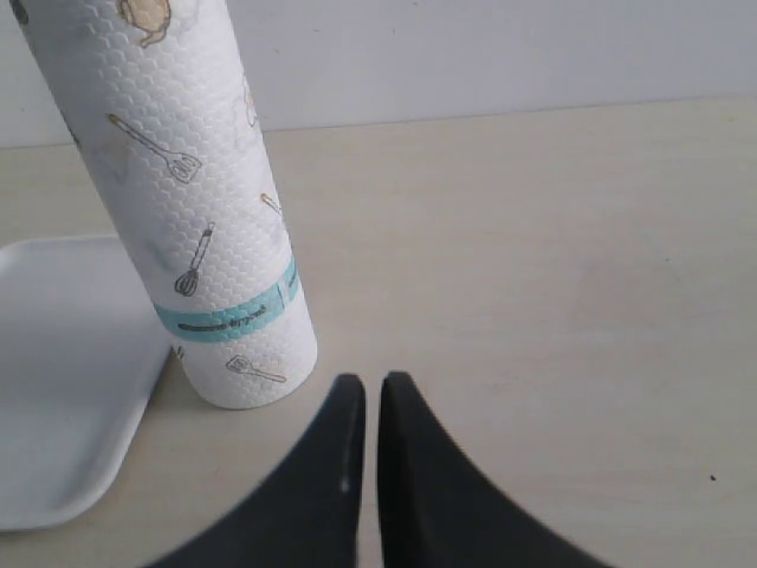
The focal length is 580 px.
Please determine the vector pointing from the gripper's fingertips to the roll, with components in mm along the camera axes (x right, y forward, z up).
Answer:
(-88, 106, 102)
